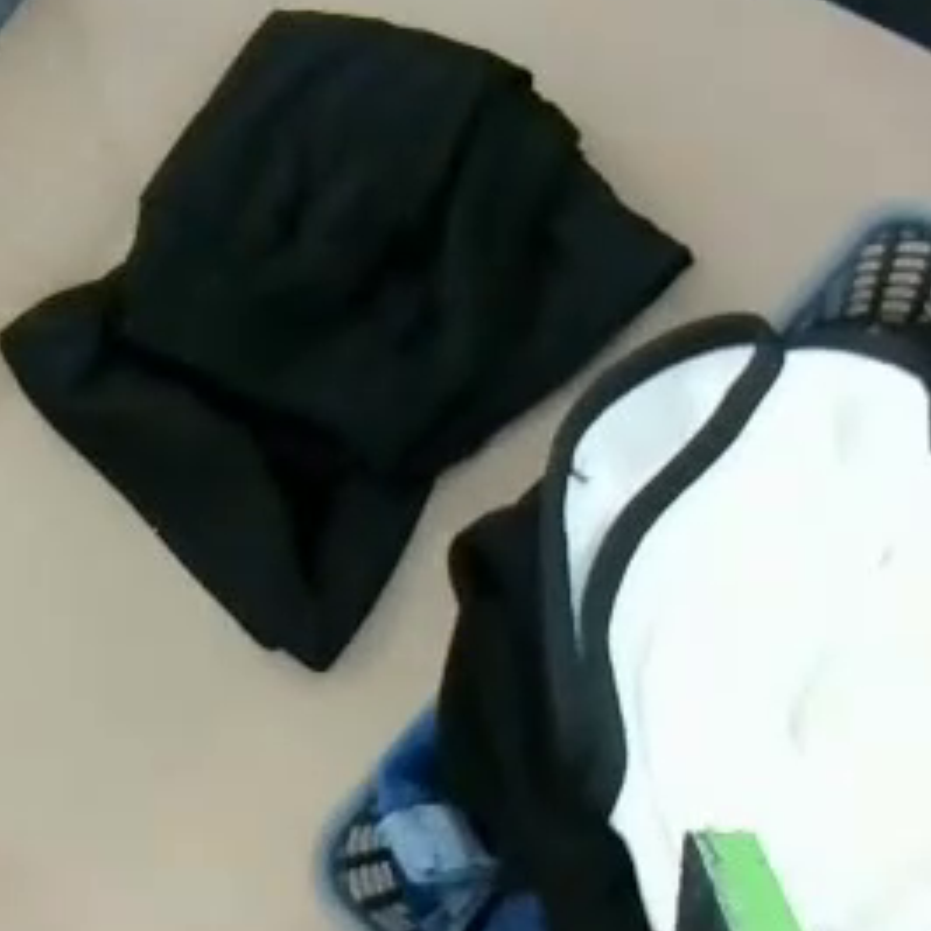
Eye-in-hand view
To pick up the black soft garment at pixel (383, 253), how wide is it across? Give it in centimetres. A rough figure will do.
25 centimetres
